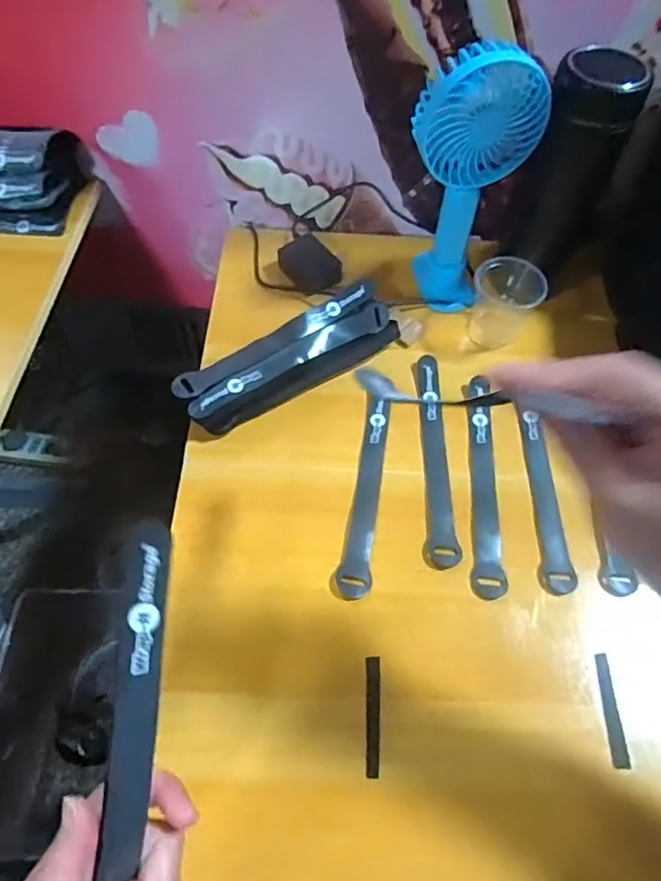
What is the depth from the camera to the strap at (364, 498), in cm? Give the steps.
Edges: (387, 403), (348, 601)
True span across the line of sight ≈ 16.3 cm
Span in the image = √((387 - 348)² + (601 - 403)²) = 202 px
Focal length ≈ 570 px
Distance from the camera = focal length · true span / span in the image = 570 · 16.3 / 202 = 46.0 cm
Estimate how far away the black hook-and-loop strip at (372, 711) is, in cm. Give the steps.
Edges: (373, 656), (372, 779)
True span across the line of sight ≈ 8.1 cm
Span in the image = √((373 - 372)² + (779 - 656)²) = 123 px
Distance from the camera = focal length · true span / span in the image = 570 · 8.1 / 123 = 37.5 cm
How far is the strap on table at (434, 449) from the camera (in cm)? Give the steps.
Edges: (432, 357), (444, 570)
True span across the line of sight ≈ 17.9 cm
Span in the image = √((444 - 432)² + (570 - 357)²) = 213 px
Distance from the camera = focal length · true span / span in the image = 570 · 17.9 / 213 = 47.9 cm
